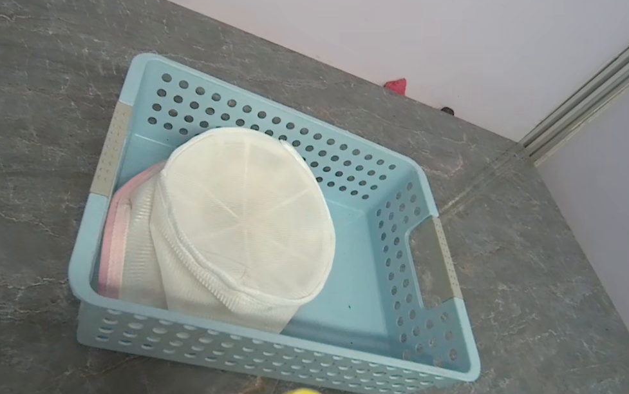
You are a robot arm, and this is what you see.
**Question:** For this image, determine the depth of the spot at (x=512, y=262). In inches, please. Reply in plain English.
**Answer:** The estimated depth of the spot at (x=512, y=262) from the camera is 24.5 inches.

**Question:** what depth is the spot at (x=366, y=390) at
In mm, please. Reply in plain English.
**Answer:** The distance from the camera to the spot at (x=366, y=390) is 361 millimeters.

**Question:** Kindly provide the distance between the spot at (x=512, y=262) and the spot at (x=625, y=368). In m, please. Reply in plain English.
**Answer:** The actual distance between the spot at (x=512, y=262) and the spot at (x=625, y=368) is close to 0.187 meters.

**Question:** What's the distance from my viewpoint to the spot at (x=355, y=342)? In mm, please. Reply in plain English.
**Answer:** In this image, the depth of the spot at (x=355, y=342) is roughly 398 millimeters.

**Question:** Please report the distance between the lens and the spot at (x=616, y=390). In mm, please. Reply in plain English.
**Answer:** The spot at (x=616, y=390) appears at a camera distance of 579 millimeters.

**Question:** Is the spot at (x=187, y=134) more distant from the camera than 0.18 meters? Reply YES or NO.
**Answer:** YES

